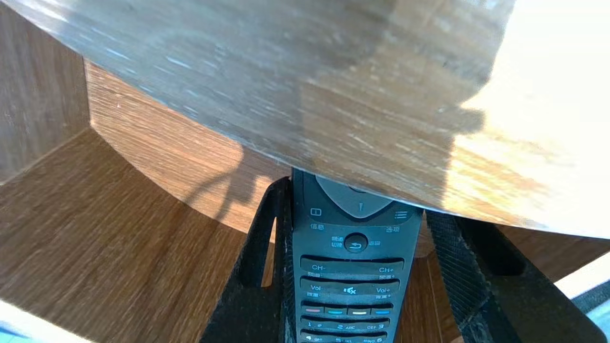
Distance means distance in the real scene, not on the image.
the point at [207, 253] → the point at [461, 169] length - 20 cm
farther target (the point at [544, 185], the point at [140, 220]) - the point at [140, 220]
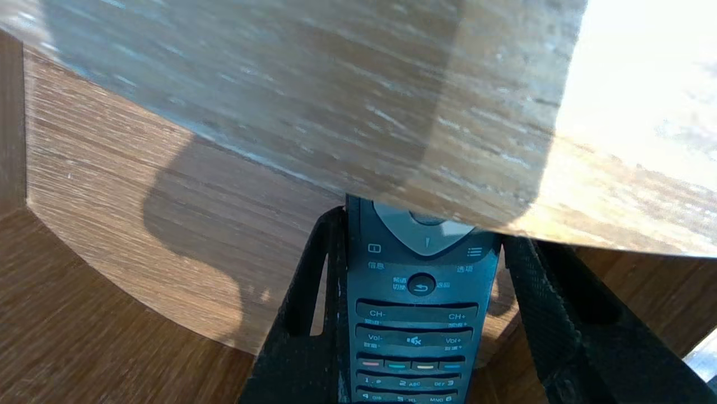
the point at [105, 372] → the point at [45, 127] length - 11 cm
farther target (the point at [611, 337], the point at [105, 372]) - the point at [105, 372]
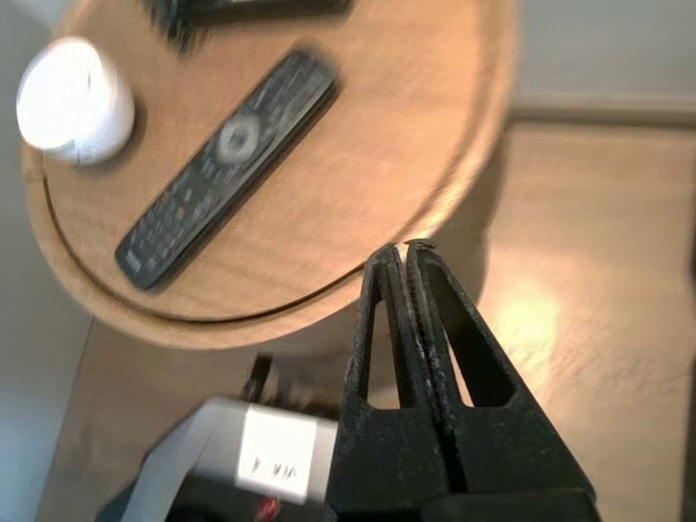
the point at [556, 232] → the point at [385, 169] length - 61 cm
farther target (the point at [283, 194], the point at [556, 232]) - the point at [556, 232]
